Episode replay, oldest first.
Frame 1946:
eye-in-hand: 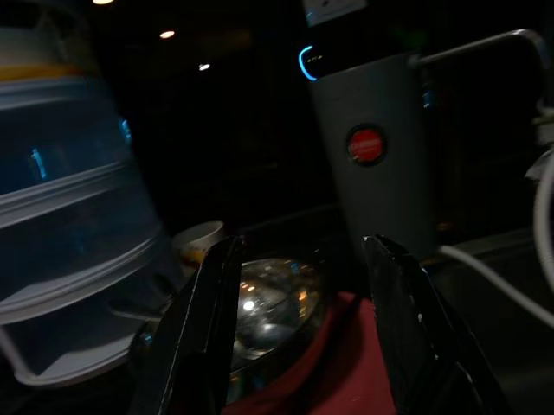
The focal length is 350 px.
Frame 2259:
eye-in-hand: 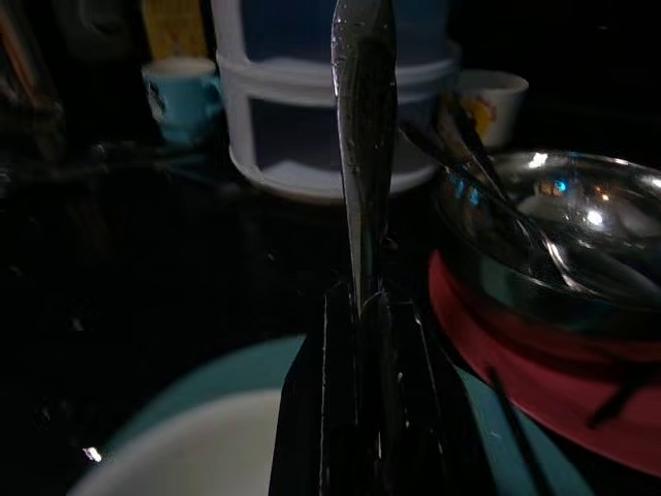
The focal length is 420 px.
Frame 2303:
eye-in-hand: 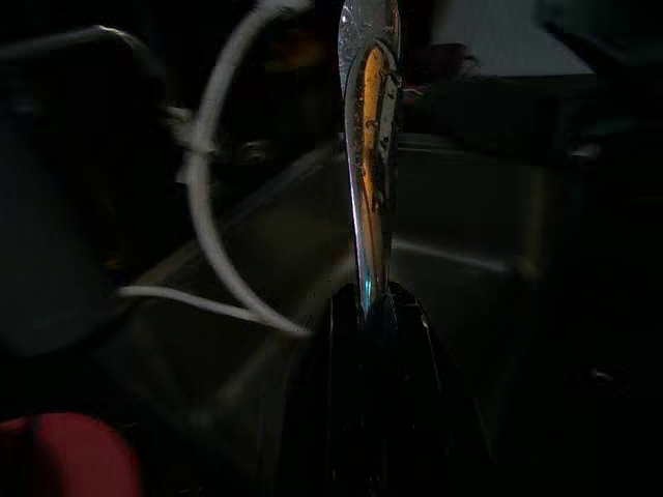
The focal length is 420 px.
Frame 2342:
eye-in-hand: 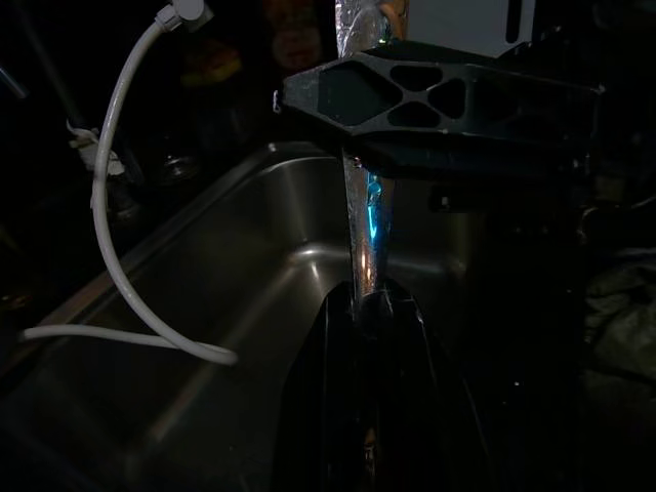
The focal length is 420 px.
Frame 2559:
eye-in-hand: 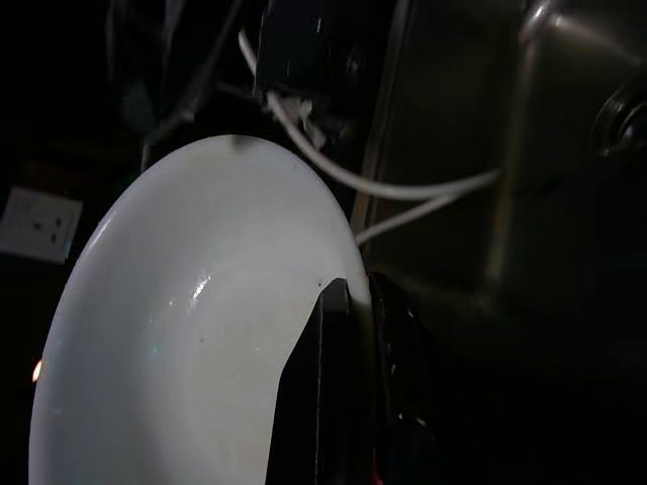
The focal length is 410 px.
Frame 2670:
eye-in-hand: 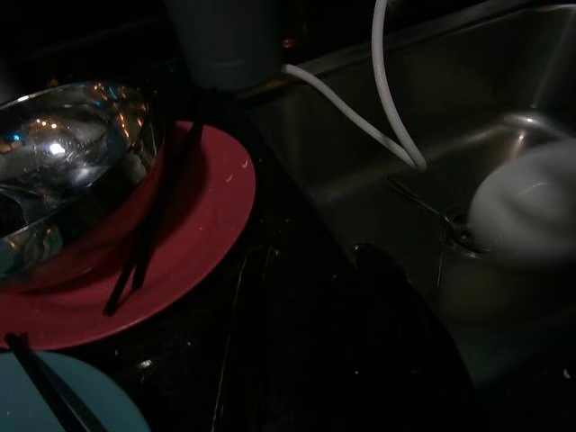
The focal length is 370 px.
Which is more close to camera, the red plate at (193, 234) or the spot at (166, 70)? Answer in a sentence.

Of the red plate at (193, 234) and the spot at (166, 70), nearest the camera position is the red plate at (193, 234).

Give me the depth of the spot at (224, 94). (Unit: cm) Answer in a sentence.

Looking through the camera, the spot at (224, 94) is about 38.9 centimetres away.

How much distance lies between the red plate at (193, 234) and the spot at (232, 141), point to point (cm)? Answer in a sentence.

The Euclidean distance from the red plate at (193, 234) to the spot at (232, 141) measures 8.8 centimetres.

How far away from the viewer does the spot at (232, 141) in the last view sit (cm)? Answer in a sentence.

From where the picture was taken, the spot at (232, 141) in the last view is about 29.2 centimetres away.

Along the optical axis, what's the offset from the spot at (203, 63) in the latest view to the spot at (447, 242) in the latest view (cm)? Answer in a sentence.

Behind the spot at (203, 63) in the latest view, at a greater camera distance, sits the spot at (447, 242) in the latest view, by 9.2 centimetres.

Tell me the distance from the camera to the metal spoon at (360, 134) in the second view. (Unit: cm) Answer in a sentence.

Looking through the camera, the metal spoon at (360, 134) in the second view is about 9.6 centimetres away.

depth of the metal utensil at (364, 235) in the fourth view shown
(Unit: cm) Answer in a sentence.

The metal utensil at (364, 235) in the fourth view shown sits 8.6 centimetres from the camera.

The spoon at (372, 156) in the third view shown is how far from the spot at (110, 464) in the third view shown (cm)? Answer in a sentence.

The spoon at (372, 156) in the third view shown lies at a distance from the spot at (110, 464) in the third view shown of about 25.9 centimetres.

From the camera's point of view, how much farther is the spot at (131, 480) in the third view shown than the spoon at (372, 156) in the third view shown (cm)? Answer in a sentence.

The depth offset of the spot at (131, 480) in the third view shown relative to the spoon at (372, 156) in the third view shown is 14.0 centimetres.

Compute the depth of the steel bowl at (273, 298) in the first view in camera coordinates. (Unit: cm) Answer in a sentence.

In camera coordinates, the steel bowl at (273, 298) in the first view has a depth of 31.4 centimetres.

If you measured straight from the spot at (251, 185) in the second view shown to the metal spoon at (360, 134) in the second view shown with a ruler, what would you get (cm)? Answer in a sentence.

Between the spot at (251, 185) in the second view shown and the metal spoon at (360, 134) in the second view shown, the distance is 32.3 centimetres.

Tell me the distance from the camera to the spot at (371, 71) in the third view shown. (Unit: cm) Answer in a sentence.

The camera's distance to the spot at (371, 71) in the third view shown comes out to 9.7 centimetres.

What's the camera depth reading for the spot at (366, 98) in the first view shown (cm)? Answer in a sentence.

The camera depth at the spot at (366, 98) in the first view shown is 35.0 centimetres.

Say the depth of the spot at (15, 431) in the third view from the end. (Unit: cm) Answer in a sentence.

Along the camera's viewing axis, the spot at (15, 431) in the third view from the end is 32.4 centimetres out.

